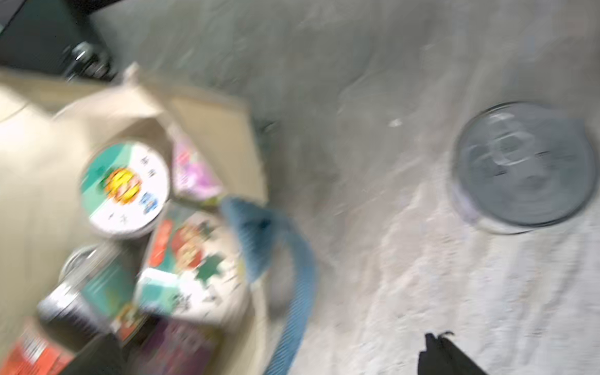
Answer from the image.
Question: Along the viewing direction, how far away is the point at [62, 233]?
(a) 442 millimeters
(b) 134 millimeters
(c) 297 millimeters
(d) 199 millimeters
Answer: c

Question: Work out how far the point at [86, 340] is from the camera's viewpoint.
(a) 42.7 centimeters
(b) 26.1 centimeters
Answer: b

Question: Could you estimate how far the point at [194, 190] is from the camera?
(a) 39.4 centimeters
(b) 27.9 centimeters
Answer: b

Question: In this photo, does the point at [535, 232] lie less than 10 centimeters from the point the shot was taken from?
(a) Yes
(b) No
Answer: b

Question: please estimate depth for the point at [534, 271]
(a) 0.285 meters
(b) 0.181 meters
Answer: a

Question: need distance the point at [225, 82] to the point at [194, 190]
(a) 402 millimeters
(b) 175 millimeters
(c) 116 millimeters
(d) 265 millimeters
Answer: b

